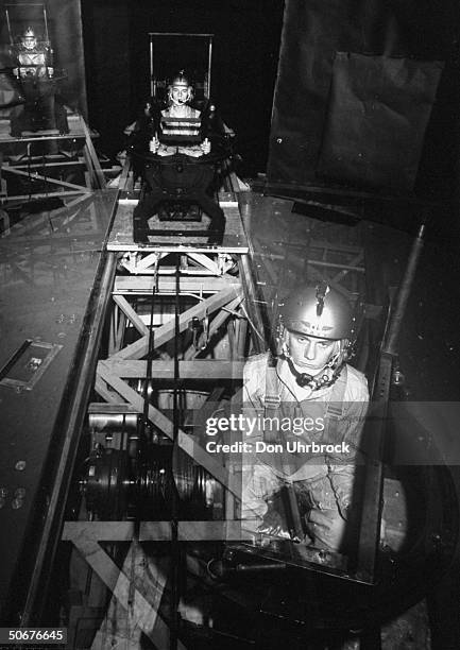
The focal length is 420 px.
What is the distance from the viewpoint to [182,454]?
4.51 m

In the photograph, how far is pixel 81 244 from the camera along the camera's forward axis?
7137mm

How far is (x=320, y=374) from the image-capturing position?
12.2ft

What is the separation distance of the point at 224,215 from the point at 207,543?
16.4 ft

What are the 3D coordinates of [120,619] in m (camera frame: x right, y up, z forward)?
(-1.06, -2.84, 4.06)

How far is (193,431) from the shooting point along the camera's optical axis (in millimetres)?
5484

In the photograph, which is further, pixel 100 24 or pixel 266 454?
pixel 100 24

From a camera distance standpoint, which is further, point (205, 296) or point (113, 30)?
point (113, 30)

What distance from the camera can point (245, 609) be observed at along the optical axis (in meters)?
3.35

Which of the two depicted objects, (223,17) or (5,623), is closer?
(5,623)

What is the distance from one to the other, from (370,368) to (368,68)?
6264 millimetres

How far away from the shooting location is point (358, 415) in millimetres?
3838

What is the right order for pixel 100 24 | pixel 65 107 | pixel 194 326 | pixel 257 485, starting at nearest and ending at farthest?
pixel 257 485 → pixel 194 326 → pixel 65 107 → pixel 100 24

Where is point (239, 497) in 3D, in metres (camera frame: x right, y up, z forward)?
(0.09, -1.64, 4.00)

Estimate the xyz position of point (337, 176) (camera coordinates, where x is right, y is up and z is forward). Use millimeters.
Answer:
(2248, 3105, 8828)

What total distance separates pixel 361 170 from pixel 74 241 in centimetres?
573

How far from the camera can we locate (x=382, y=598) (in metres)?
3.06

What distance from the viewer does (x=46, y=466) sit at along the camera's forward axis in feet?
11.5

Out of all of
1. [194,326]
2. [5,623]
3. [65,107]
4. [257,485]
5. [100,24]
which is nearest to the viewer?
[5,623]

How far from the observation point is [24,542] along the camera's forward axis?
117 inches

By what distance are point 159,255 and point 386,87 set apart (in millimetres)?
5179

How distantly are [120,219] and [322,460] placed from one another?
208 inches

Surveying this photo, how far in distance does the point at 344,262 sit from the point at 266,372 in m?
5.05
